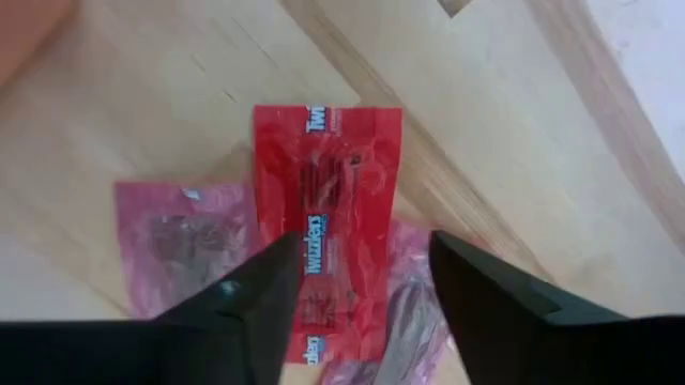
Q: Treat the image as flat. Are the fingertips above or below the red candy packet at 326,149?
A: below
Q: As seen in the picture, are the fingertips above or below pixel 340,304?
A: above
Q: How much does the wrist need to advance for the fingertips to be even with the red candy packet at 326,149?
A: about 26 millimeters
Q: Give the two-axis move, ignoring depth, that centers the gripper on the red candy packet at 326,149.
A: 16 millimeters to the left and 26 millimeters up
